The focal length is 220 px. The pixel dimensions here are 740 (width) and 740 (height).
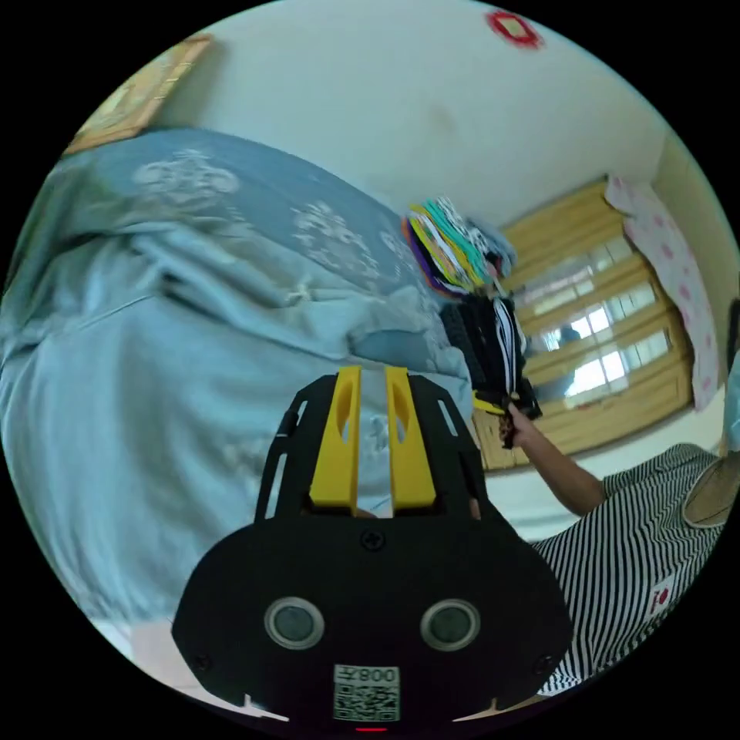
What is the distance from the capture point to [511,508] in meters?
1.787

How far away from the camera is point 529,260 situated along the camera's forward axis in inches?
54.45

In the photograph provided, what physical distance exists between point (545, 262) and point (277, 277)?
2.007 metres

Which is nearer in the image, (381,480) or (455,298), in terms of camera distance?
(381,480)

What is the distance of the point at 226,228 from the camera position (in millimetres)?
314

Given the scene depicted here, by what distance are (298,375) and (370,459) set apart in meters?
0.193

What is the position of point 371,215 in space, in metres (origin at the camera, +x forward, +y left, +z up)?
(0.829, 0.003, 0.728)

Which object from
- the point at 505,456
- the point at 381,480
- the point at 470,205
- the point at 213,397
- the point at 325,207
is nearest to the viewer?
the point at 213,397

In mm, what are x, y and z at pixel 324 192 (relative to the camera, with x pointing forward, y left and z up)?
(621, 176, 678)

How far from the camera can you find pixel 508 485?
1803mm

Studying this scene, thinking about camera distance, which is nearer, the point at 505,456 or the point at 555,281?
the point at 555,281

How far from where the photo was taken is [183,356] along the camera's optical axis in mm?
215

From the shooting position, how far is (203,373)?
22.9 cm

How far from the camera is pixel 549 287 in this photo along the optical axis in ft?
4.429

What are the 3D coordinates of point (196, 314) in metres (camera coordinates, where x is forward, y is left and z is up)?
(0.242, 0.250, 0.087)

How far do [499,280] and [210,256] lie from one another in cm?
197.5

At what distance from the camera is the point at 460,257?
83.9 cm

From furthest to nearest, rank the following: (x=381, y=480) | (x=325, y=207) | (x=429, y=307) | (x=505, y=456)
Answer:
1. (x=505, y=456)
2. (x=429, y=307)
3. (x=325, y=207)
4. (x=381, y=480)

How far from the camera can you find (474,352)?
2.737 ft

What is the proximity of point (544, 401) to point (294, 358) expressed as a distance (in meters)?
2.063

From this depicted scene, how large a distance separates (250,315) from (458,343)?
786mm

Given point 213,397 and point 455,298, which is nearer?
point 213,397

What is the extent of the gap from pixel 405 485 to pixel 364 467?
12.44 inches
